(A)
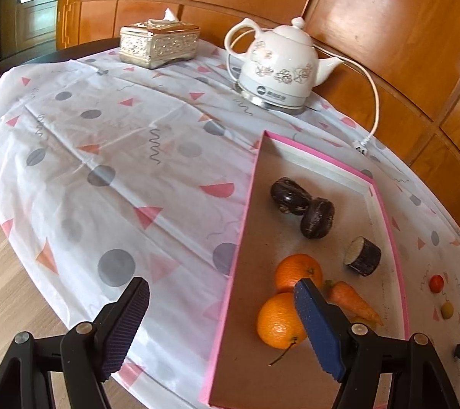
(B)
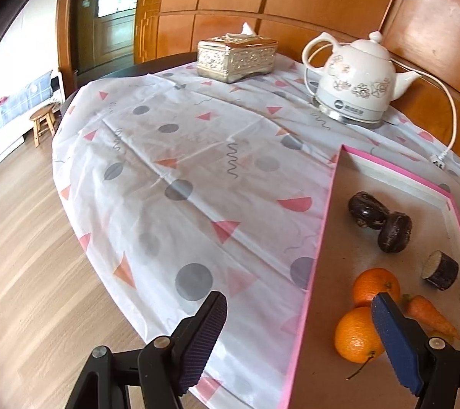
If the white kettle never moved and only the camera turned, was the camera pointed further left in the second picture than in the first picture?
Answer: yes
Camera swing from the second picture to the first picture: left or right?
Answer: right
